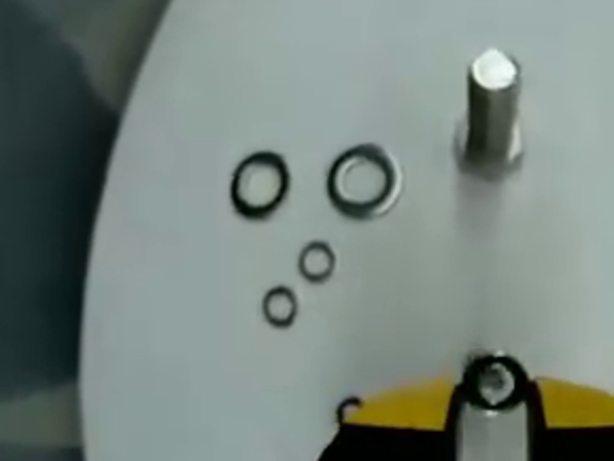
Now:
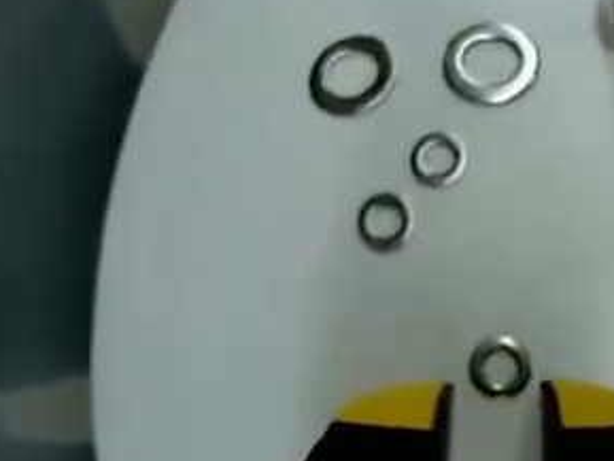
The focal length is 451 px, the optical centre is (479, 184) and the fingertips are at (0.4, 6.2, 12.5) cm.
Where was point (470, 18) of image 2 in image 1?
[355, 137]
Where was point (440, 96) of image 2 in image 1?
[326, 210]
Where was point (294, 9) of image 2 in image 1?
[235, 107]
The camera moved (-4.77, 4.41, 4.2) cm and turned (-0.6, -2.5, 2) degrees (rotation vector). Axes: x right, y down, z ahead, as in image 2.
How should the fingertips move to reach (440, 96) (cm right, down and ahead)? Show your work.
In image 1: (326, 210)
Lens distortion: small
With the camera's turn undone = (326, 210) rotated by (0.6, 2.5, -2) degrees = (349, 210)
Disparity in y = 210 − 96 = 114 px
Pixels from centre = 210 − 184 = 26 px
Depth = (focal length × move down − pixels from centre × move ahead) ÷ disparity = (451 × 4.41 − 26 × 4.2) ÷ 114 = (1988.91 − 109.2) ÷ 114 = 1879.71 ÷ 114 = 16.5 cm
Right of the camera = (x − centre x) × depth ÷ focal length = (440 − 479) × 16.5 ÷ 451 = -1.4 cm
Down from the camera = (y − centre y) × depth ÷ focal length = (96 − 184) × 16.5 ÷ 451 = -3.2 cm
From the fingertips = (right, down, depth) − fingertips = (-1.4, -3.2, 16.5) − (0.4, 6.2, 12.5) = (-1.8, -9.4, 4.0) cm
Would the fingertips close on that exact spot? no
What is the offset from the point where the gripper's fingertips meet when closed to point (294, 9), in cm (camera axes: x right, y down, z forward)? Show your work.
In image 1: (235, 107)
Lens distortion: too large to triangulate
Depth ≈ 18.1 cm
Right of the camera ≈ -8.4 cm
Down from the camera ≈ -7.9 cm
From the fingertips = (right, down, depth) − fingertips = (-8.4, -7.9, 18.1) − (0.4, 6.2, 12.5) = (-8.8, -14.1, 5.6) cm
Would the fingertips close on that exact spot? no
